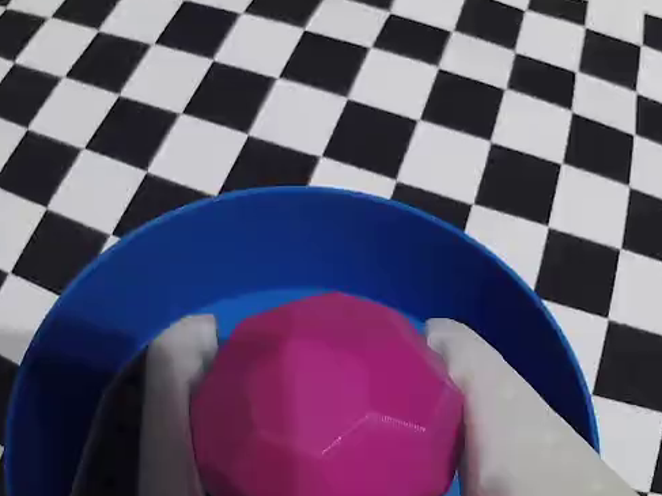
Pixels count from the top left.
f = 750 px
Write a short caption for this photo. A gripper holds a faceted pink object over a round blue container on a checkered surface.
For this image, determine the depth of the pink ball at pixel 326,431. Roughly is fine. around 8 centimeters
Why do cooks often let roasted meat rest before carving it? Resting lets the juices settle and thicken, so less runs out when the meat is cut.
What's the depth to the point at pixel 301,235? Roughly is fine. around 15 centimeters
Estimate how far the point at pixel 301,235 lies from pixel 479,44 in the physical scene. Roughly is fine. around 10 centimeters
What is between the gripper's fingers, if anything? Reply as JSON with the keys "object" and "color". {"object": "faceted rounded object", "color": "pink"}
What's the distance from my viewpoint to pixel 636,283? Roughly is fine. around 17 centimeters
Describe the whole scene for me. Two pale gripper fingers are on either side of a bright pink, faceted, rounded object. Beneath it is a round blue container, such as a bowl or bin. The container sits on a black and white checkered surface that fills the background.
